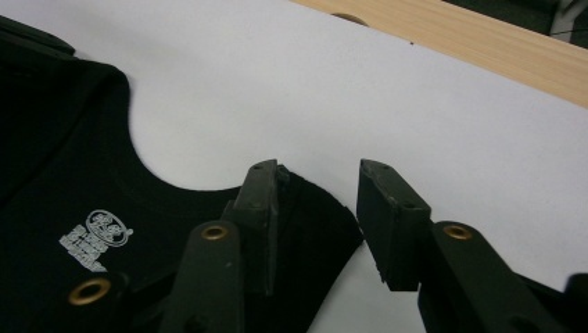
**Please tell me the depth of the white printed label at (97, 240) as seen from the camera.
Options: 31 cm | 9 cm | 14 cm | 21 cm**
14 cm

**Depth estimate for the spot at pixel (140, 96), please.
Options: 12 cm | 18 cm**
18 cm

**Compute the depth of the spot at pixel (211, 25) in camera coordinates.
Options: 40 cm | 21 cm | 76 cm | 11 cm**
21 cm

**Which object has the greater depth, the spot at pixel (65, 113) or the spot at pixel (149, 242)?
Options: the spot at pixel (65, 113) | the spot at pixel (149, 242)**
the spot at pixel (65, 113)

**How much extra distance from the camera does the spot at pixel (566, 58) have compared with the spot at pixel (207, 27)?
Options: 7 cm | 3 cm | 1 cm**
3 cm

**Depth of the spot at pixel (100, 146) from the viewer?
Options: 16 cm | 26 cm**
16 cm

